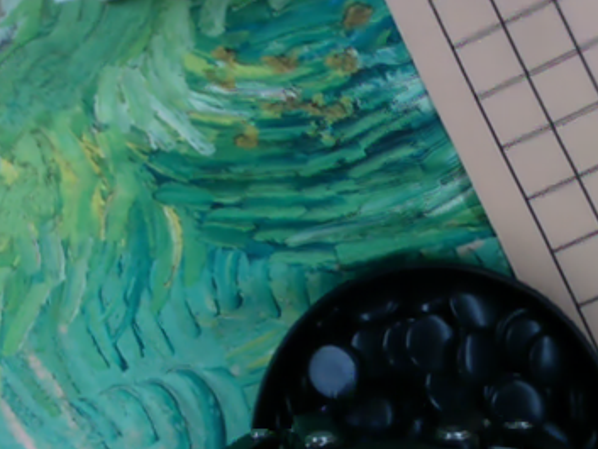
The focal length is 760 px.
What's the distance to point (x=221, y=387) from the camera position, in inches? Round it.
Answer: roughly 13 inches
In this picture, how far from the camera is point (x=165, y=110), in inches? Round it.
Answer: roughly 13 inches
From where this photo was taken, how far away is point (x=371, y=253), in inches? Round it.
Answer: roughly 12 inches
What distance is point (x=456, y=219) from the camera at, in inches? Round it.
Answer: roughly 12 inches
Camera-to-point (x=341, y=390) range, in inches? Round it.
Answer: roughly 11 inches
